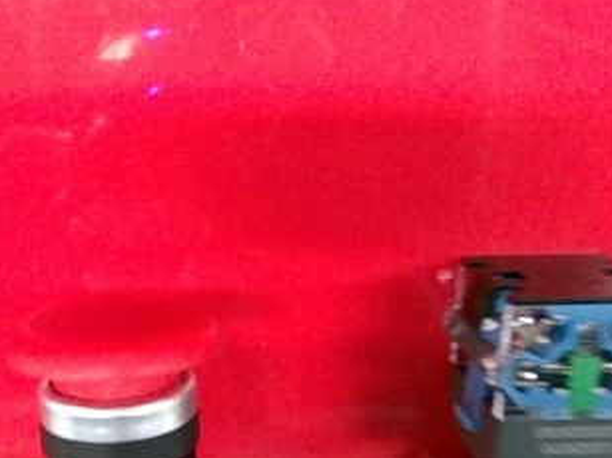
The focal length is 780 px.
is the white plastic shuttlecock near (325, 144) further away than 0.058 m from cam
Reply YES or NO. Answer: Not in frame
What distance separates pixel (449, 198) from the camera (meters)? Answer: Roughly 0.171 m
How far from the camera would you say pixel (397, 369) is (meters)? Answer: Roughly 0.182 m
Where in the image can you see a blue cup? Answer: Not in view
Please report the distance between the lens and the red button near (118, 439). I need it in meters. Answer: Roughly 0.126 m
